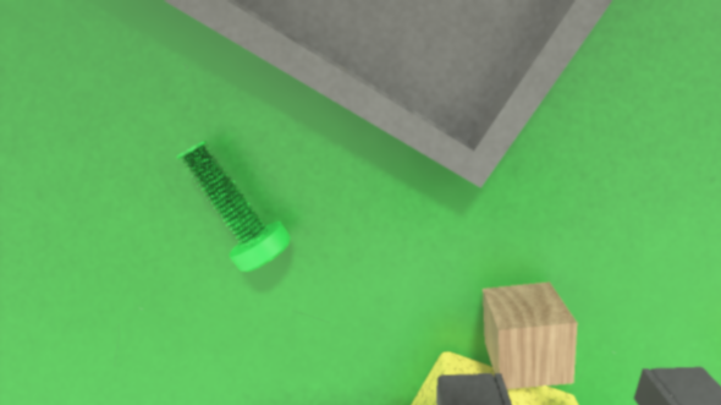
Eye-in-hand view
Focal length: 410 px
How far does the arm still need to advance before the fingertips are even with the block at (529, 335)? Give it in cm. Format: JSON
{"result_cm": 3.1}
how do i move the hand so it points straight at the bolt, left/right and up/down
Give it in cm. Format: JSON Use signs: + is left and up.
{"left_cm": 8.8, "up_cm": 2.5}
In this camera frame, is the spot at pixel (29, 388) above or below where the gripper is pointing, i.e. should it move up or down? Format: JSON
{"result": "down"}
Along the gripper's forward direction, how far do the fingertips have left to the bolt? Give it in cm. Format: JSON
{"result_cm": 4.6}
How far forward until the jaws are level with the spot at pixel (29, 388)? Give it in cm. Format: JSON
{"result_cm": 5.9}
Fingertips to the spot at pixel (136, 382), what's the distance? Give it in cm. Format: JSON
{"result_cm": 16.4}
